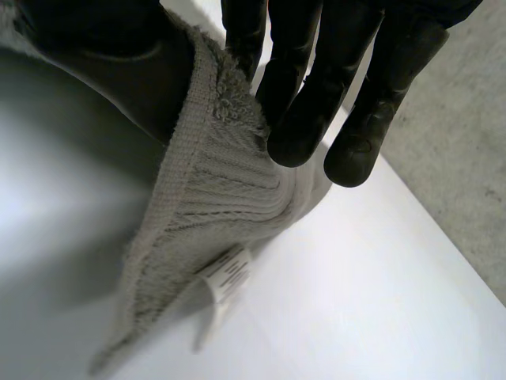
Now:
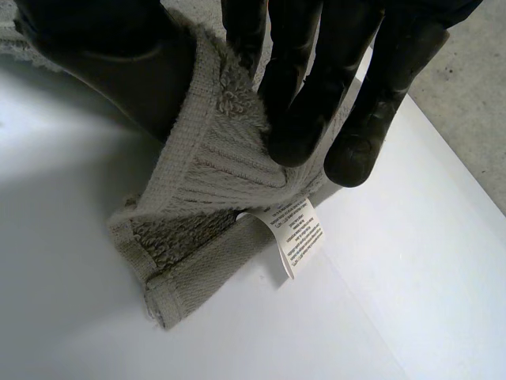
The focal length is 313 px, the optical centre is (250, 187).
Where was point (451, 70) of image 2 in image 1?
[404, 119]
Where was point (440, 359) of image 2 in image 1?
out of view
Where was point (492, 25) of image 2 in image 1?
[435, 81]
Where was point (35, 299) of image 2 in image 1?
out of view
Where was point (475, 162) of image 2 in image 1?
[432, 203]
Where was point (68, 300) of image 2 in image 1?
out of view
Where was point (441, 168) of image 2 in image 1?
[396, 214]
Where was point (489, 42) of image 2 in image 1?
[434, 95]
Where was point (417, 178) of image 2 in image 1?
[367, 230]
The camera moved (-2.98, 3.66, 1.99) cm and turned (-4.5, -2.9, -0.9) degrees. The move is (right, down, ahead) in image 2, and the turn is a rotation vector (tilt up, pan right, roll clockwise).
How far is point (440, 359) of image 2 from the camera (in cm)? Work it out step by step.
Same point in image 1: out of view, so can't triangulate
Depth ≈ 20.2 cm
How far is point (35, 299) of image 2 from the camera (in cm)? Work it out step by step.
Same point in image 1: out of view, so can't triangulate
Depth ≈ 9.8 cm
